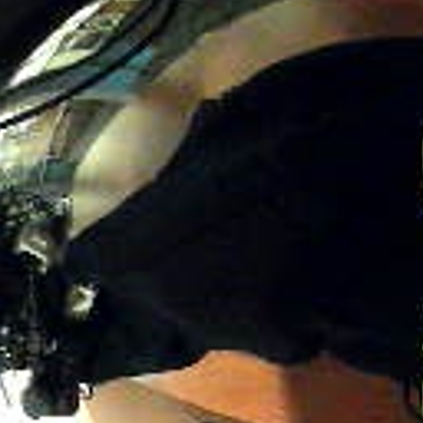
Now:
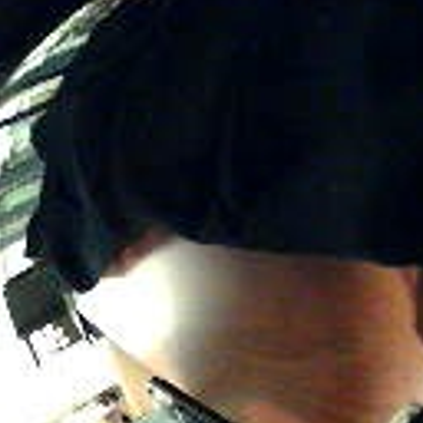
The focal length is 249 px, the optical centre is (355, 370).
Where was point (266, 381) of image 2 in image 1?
out of view
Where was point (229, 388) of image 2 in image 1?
out of view
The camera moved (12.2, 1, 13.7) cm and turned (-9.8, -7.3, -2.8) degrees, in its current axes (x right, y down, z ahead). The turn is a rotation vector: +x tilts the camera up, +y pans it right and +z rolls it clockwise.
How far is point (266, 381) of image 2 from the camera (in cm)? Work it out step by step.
Match in image 1: out of view, so can't triangulate
Depth: about 11.9 cm
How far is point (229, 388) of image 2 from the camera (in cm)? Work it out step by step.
Match in image 1: out of view, so can't triangulate
Depth: about 14.2 cm
